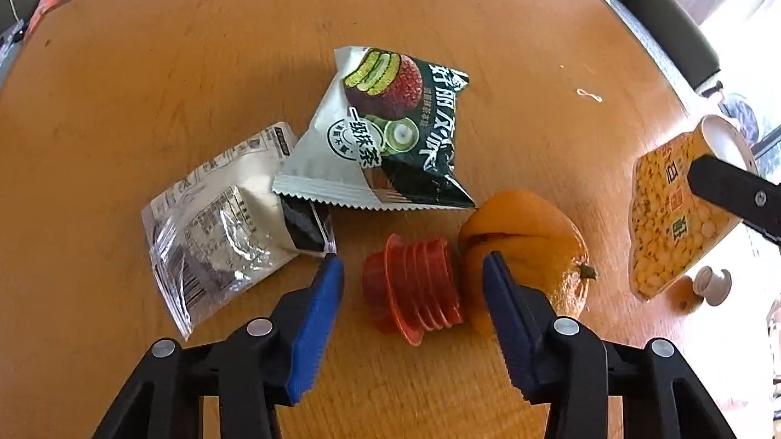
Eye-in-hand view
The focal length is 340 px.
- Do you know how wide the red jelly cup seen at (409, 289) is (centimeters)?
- Around 3.5 cm
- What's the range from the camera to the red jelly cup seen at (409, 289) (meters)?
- Around 0.117 m
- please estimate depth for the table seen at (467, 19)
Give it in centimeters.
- Around 25.8 cm
